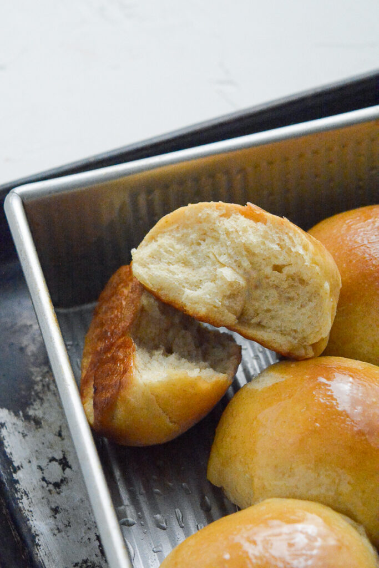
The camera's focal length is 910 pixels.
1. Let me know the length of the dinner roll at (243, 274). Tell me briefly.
around 7.0 cm
